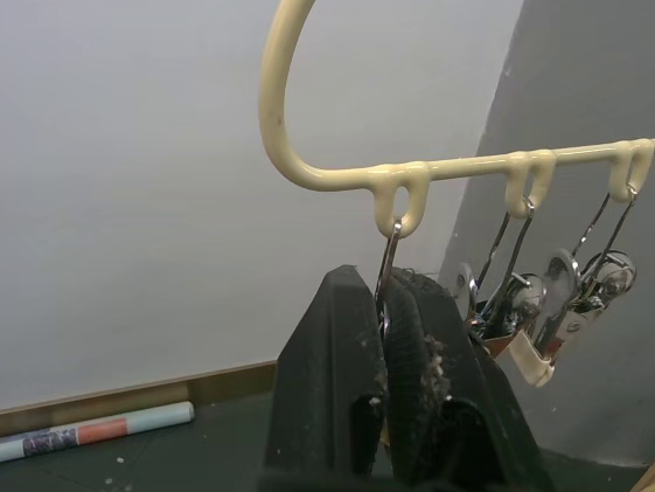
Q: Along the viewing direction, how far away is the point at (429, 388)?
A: It's 6.4 centimeters away.
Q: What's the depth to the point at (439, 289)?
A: Maybe 8.4 centimeters.
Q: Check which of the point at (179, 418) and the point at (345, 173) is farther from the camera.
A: I think the point at (179, 418).
